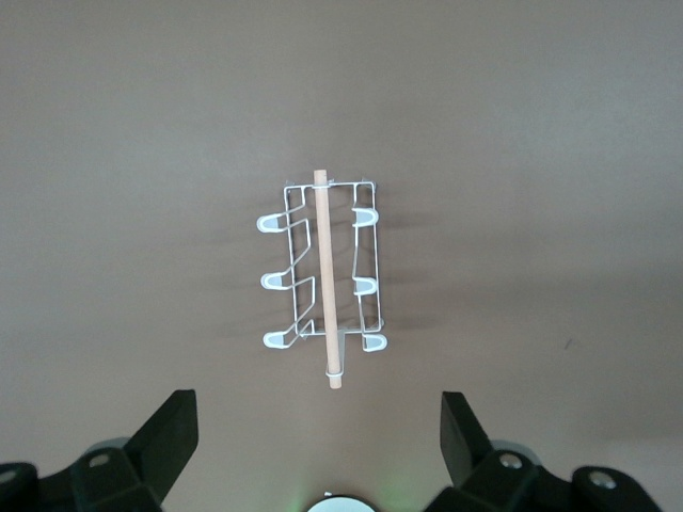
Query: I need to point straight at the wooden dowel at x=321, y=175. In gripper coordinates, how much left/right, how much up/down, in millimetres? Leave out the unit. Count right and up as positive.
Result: -15, 128
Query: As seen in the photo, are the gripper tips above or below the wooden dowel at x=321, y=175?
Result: below
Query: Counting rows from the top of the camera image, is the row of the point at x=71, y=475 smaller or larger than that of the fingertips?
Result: larger
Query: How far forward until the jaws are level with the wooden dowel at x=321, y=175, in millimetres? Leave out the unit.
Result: 289
